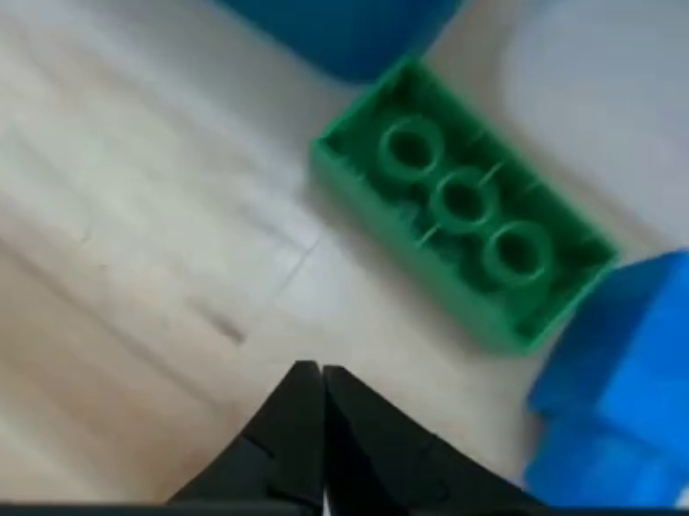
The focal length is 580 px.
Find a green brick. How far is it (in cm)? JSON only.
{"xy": [504, 251], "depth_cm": 12.6}
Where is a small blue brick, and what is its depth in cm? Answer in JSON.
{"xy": [681, 354], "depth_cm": 10.8}
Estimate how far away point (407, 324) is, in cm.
14.2
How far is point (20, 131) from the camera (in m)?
0.149
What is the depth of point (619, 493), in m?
0.109
